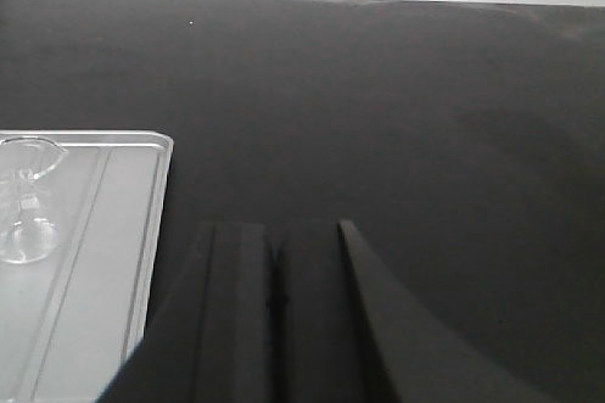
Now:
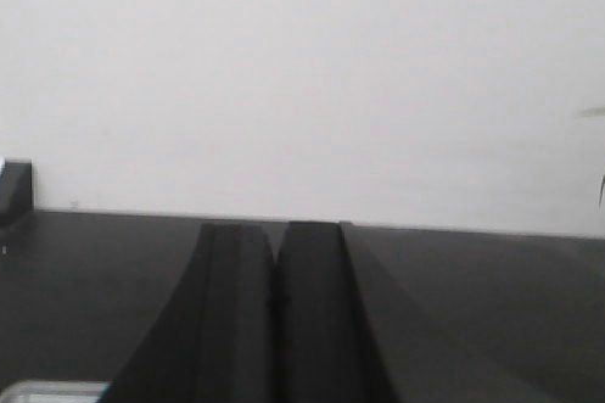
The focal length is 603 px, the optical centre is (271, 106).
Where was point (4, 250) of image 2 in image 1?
out of view
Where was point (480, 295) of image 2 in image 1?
[443, 55]
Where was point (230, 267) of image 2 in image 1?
on the gripper
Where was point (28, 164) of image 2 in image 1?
out of view
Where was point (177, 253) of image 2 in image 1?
[143, 25]
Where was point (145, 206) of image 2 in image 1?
out of view
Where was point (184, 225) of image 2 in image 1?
[149, 1]
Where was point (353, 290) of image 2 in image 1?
on the gripper
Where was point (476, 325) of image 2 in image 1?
[437, 79]
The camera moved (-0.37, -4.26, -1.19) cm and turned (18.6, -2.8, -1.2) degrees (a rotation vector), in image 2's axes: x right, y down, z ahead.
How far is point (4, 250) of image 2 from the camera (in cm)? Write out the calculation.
Same point in image 1: out of view, so can't triangulate
Estimated depth ≈ 72.2 cm
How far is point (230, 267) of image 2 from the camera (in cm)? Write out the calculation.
Same point in image 1: it moves with the camera, so can't triangulate
Estimated depth ≈ 10.0 cm
